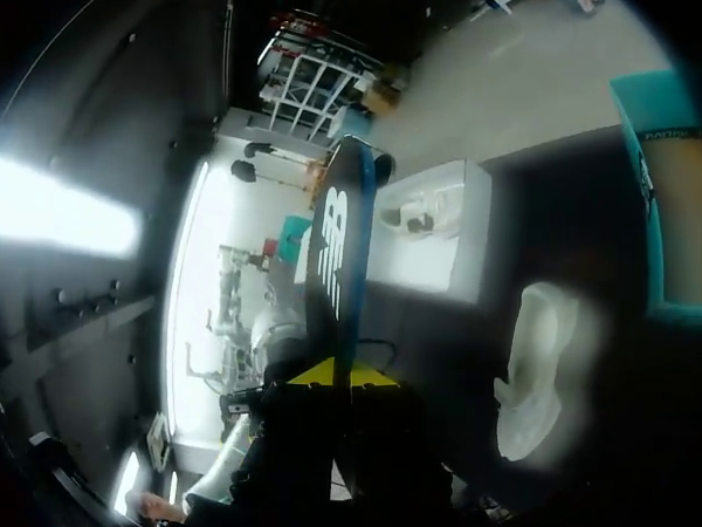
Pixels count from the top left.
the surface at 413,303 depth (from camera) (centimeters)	65.1
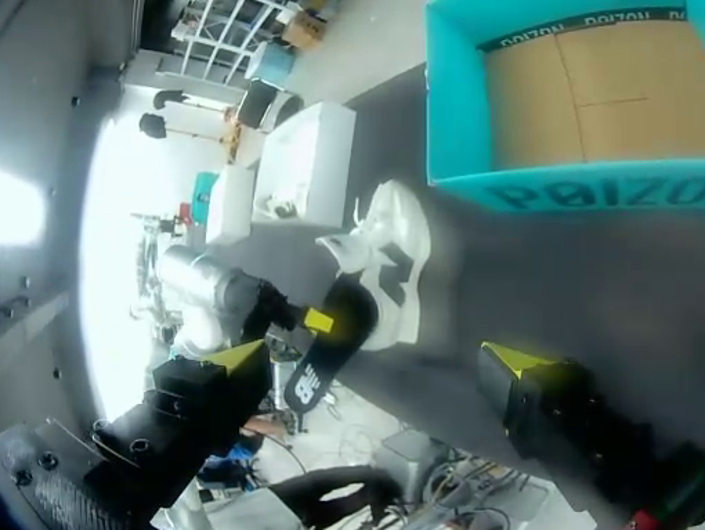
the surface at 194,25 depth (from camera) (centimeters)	244.3
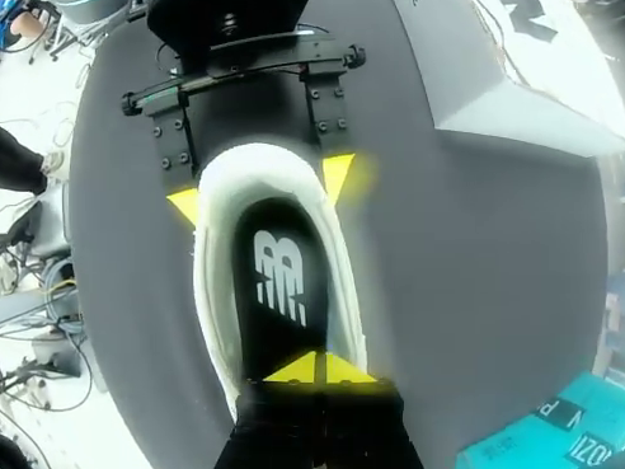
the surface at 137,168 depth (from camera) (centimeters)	19.6
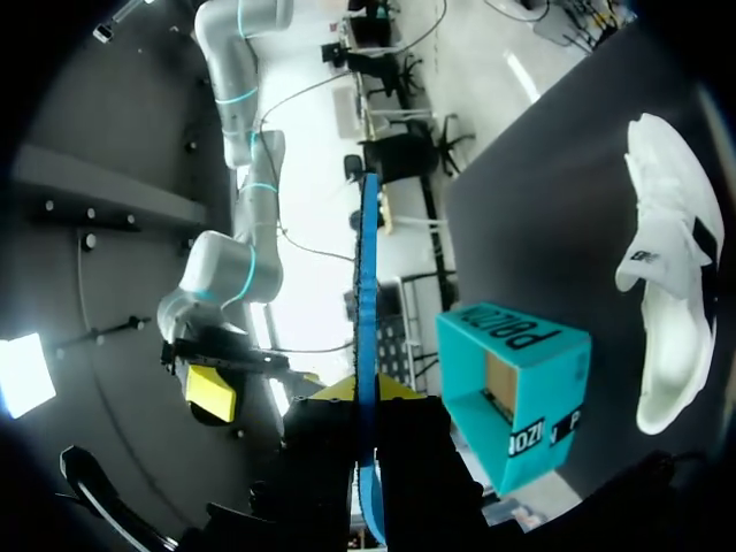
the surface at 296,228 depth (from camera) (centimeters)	306.7
